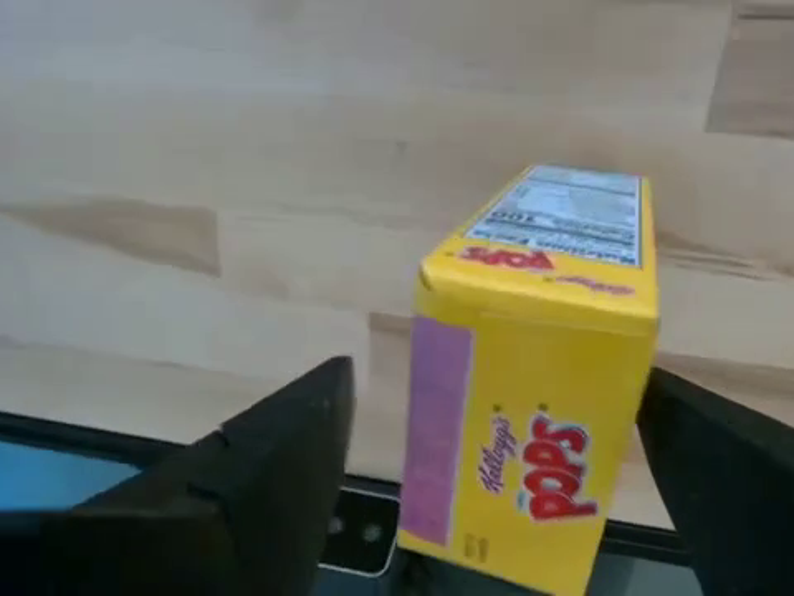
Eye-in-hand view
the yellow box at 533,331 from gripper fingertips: 2.1 centimeters
